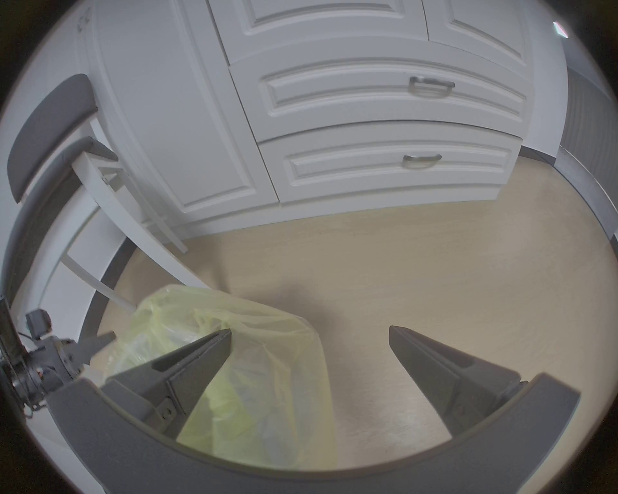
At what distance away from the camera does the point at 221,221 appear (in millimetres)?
550

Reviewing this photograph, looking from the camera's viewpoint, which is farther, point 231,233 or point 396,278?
point 231,233

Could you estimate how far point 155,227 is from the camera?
54.4 cm

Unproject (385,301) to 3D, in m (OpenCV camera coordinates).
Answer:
(0.160, 0.114, 0.321)

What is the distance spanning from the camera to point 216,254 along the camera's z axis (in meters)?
0.522

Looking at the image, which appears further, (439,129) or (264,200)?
(264,200)

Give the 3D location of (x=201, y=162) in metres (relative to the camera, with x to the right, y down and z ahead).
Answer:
(-0.284, -0.225, 0.368)

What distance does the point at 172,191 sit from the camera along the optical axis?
0.430 meters

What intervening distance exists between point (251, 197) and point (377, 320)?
45.1 cm

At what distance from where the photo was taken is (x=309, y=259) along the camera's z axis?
1.424 ft

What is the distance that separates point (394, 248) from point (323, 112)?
35.6 cm

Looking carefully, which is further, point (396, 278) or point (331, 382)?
point (396, 278)

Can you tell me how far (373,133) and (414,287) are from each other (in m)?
0.353

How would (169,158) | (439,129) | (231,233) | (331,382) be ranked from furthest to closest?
(231,233) → (169,158) → (439,129) → (331,382)

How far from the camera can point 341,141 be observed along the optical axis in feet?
1.113

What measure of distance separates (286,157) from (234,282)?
1.161 ft

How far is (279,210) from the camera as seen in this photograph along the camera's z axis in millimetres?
512

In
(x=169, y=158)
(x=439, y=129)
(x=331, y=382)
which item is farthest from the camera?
(x=169, y=158)

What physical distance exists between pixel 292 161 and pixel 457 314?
0.505 metres

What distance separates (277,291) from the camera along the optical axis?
0.391m

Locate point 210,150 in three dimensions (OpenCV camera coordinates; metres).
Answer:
(-0.247, -0.241, 0.345)

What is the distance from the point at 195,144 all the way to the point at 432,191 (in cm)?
67.7

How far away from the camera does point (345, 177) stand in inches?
16.15
